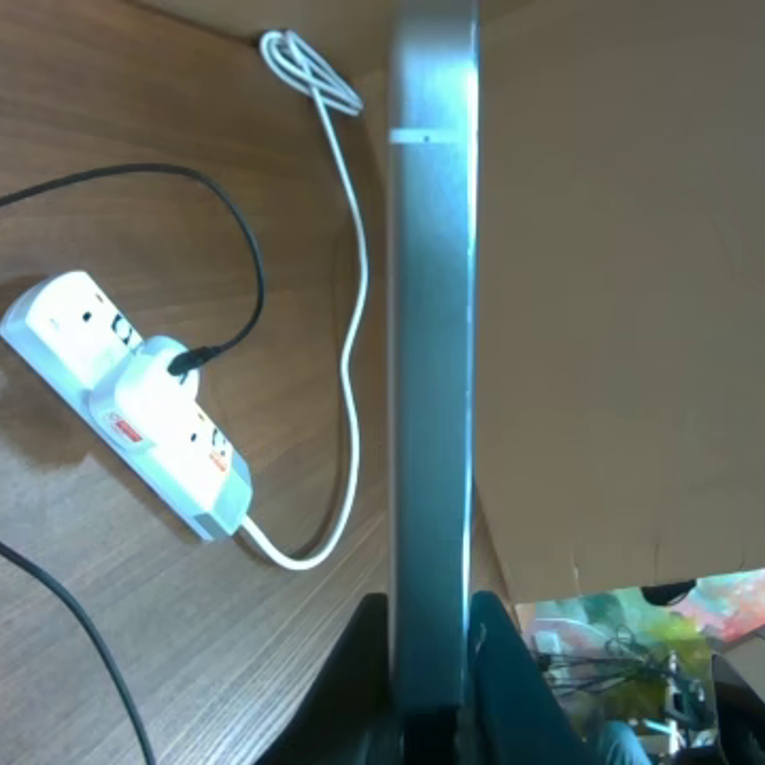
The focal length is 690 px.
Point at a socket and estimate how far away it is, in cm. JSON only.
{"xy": [66, 330], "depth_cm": 39.6}
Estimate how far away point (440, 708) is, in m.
0.071
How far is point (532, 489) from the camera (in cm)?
95.9
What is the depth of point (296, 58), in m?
0.740
